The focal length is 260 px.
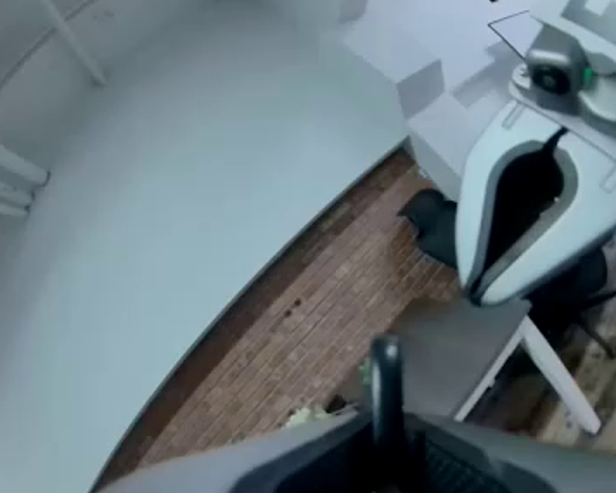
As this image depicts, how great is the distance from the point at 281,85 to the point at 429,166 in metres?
0.942

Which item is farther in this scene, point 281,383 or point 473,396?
point 281,383

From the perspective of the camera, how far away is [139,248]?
3.988ft

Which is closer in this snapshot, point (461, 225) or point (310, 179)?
point (461, 225)

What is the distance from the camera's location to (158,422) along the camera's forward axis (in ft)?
3.916

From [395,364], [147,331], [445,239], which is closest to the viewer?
[395,364]

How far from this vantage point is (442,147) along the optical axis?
1261mm

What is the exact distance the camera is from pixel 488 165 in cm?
12.1

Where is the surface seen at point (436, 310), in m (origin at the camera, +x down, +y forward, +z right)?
(0.259, 0.959, 0.525)

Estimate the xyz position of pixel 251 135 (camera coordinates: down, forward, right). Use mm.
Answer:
(-553, 1317, -292)

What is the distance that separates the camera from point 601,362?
632 millimetres

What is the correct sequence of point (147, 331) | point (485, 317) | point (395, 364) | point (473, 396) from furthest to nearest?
point (147, 331), point (485, 317), point (473, 396), point (395, 364)

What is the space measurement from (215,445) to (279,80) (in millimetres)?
1988

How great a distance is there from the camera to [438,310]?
0.943 metres

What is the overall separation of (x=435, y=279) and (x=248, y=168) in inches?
44.70

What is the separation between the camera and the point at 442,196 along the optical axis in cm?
129.1

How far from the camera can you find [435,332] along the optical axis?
2.714 ft

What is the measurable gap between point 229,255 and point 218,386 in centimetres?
67.3

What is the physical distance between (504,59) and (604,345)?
213.0cm

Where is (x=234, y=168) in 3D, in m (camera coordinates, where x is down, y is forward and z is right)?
(-0.375, 1.283, -0.358)

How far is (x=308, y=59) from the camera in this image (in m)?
1.422

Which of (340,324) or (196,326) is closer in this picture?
(196,326)

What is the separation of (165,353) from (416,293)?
1301 mm
